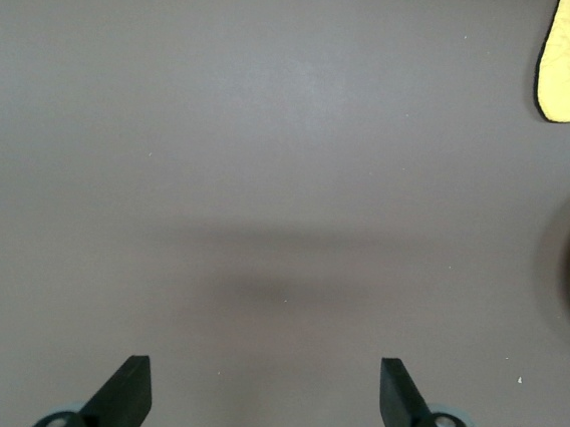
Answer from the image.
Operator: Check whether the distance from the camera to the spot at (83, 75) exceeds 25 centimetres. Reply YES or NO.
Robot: YES
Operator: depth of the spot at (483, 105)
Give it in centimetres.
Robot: In camera coordinates, the spot at (483, 105) has a depth of 53.6 centimetres.
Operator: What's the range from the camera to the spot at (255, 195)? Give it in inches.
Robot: Relative to the camera, the spot at (255, 195) sits at a depth of 22.3 inches.
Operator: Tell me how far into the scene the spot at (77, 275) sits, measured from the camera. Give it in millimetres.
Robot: The distance between the lens and the spot at (77, 275) is 602 millimetres.
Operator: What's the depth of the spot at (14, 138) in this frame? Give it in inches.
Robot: Looking through the camera, the spot at (14, 138) is about 22.5 inches away.
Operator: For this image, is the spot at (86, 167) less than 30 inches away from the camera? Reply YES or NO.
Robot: YES
